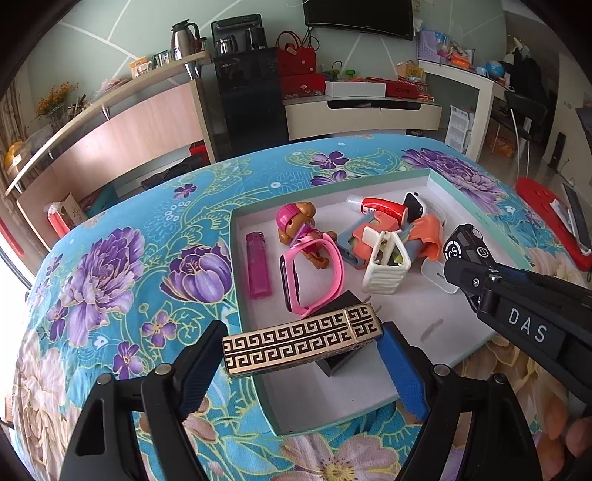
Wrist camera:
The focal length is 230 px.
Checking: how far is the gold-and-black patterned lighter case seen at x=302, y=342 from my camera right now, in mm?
Roughly 103 mm.

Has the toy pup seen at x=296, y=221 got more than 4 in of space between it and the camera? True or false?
true

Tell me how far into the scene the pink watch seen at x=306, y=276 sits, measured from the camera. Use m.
Somewhere near 0.213 m.

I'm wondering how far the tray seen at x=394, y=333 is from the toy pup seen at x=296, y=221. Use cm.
Just about 14.9 cm.

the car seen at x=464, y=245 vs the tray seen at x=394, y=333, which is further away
the car

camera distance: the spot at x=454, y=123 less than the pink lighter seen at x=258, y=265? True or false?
false

